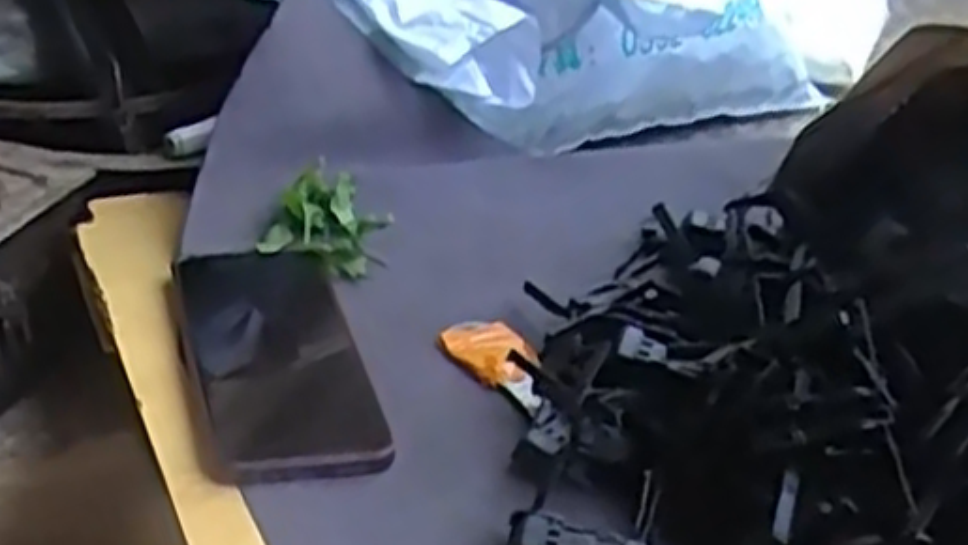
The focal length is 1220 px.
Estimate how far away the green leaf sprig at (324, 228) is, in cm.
64.7
